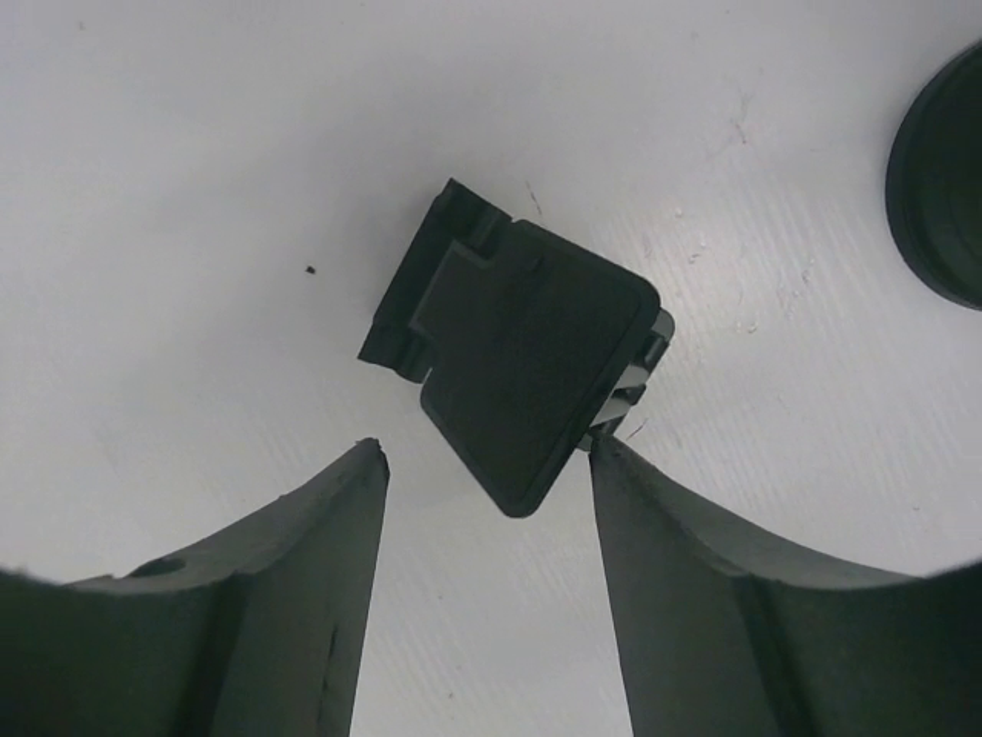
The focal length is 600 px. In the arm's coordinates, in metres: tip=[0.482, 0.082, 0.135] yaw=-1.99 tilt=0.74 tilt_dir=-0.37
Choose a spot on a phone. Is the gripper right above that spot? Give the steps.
Phone: pixel (530, 361)
Spot straight below the gripper: (490, 435)
Offset right in the image ≈ 0.010 m
Offset up in the image ≈ 0.020 m
Image right, in the arm's axes = (cos(yaw), sin(yaw)) = (cos(-1.99), sin(-1.99)) = (-0.407, -0.913)
Image up, in the arm's axes = (-sin(yaw), cos(yaw)) = (0.913, -0.407)
Move = offset right × image right + offset up × image up = 0.010 × (-0.407, -0.913) + 0.020 × (0.913, -0.407) = (0.014, -0.017) m
Target = tip + move = (0.482, 0.082) + (0.014, -0.017) = (0.496, 0.065) m
Length of the move = √(0.014² + (-0.017)²) = 0.022 m
Lined up (within 0.02 m)? 0.022 ≥ 0.02, so no
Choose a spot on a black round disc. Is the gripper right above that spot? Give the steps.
Black round disc: pixel (939, 177)
Spot straight below the gripper: (490, 435)
Offset right in the image ≈ 0.170 m
Offset up in the image ≈ 0.081 m
Image right, in the arm's axes = (cos(yaw), sin(yaw)) = (cos(-1.99), sin(-1.99)) = (-0.407, -0.913)
Image up, in the arm's axes = (-sin(yaw), cos(yaw)) = (0.913, -0.407)
Move = offset right × image right + offset up × image up = 0.170 × (-0.407, -0.913) + 0.081 × (0.913, -0.407) = (0.005, -0.188) m
Target = tip + move = (0.482, 0.082) + (0.005, -0.188) = (0.487, -0.106) m
Length of the move = √(0.005² + (-0.188)²) = 0.188 m
Lined up (within 0.02 m)? 0.188 ≥ 0.02, so no
